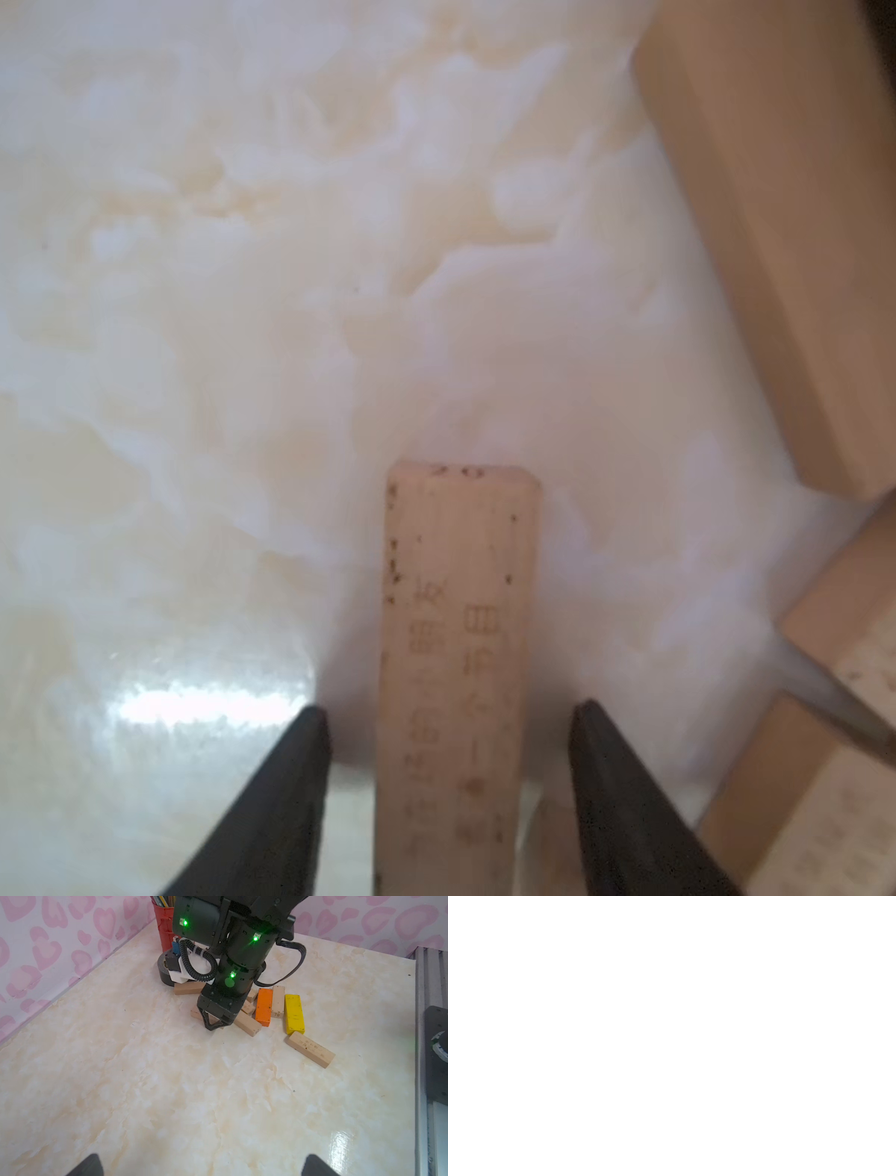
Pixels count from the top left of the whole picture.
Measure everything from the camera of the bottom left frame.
Between the yellow block @ (x=295, y=1018) and the orange block @ (x=263, y=1007), how far is it? Measure in meters. Just the number. 0.062
Could you work out the distance between the lone wood block @ (x=311, y=1050) and the spot at pixel (x=118, y=1082)? Measure in meters. Just the number. 0.339
What's the camera's distance to the spot at pixel (x=262, y=1053)? Measure in meters. Just the number. 0.381
depth from camera for the orange block @ (x=263, y=1007)
Measure in meters. Just the number. 0.428
How far does the camera sit from the lone wood block @ (x=311, y=1050)? Measure in meters. Just the number. 0.373
What distance is the yellow block @ (x=295, y=1018) from the camera at? Measure in meters. Just the number. 0.413
I need to know which is nearer the camera, the spot at pixel (x=47, y=1132) or the spot at pixel (x=418, y=1078). spot at pixel (x=47, y=1132)
Need depth of the spot at pixel (x=414, y=992) from the camera. Measure in meters. Just the number. 0.484
